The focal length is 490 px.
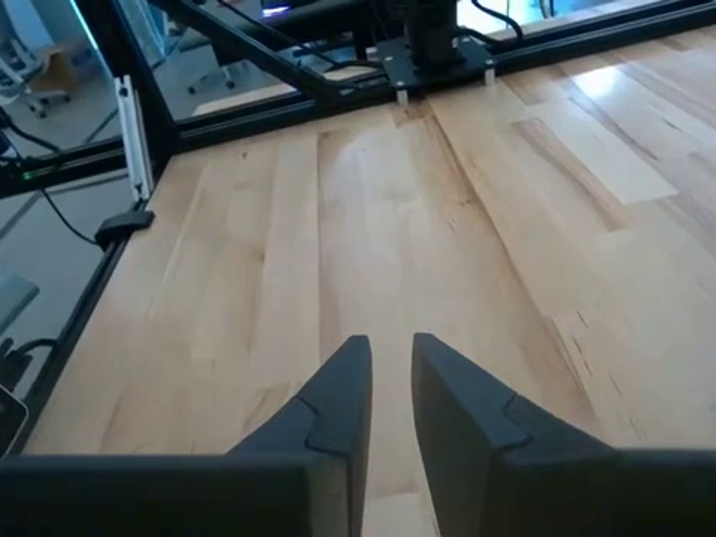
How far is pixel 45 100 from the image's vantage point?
4.042 m

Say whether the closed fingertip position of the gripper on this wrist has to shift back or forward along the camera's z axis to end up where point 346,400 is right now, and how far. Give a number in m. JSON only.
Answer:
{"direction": "back", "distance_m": 0.037}

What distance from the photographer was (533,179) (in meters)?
0.409

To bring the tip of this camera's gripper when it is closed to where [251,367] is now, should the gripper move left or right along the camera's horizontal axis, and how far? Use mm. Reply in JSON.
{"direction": "left", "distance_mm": 77}

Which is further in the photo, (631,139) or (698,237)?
(631,139)

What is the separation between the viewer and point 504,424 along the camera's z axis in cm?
6.6

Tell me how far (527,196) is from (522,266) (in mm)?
88

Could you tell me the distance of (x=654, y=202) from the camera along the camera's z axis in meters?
0.356

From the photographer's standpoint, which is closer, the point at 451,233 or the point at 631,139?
the point at 451,233

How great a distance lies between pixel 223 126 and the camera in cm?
61.9

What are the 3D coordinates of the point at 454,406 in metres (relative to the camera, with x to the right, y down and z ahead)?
(0.015, 0.021, 0.075)

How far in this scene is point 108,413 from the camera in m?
0.306

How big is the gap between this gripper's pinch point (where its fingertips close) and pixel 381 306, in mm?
222

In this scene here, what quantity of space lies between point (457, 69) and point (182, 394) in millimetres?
481

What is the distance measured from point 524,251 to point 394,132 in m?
0.252

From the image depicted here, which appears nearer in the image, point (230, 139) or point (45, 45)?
point (230, 139)

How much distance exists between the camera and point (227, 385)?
11.97 inches

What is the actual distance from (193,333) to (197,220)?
0.547 feet

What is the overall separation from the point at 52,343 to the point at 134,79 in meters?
0.345

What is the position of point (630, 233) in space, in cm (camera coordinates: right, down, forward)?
(18.7, -2.4, 33.4)

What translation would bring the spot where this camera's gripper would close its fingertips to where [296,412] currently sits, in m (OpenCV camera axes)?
(-0.017, 0.001, -0.042)

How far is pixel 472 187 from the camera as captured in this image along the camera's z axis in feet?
1.379

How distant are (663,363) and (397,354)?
0.141 m

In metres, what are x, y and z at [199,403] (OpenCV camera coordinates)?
(-0.098, 0.084, 0.297)

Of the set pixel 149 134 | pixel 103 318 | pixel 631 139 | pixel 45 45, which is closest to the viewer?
pixel 103 318

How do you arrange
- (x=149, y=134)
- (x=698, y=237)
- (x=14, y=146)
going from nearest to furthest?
(x=698, y=237) → (x=149, y=134) → (x=14, y=146)

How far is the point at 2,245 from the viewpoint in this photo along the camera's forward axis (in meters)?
2.388
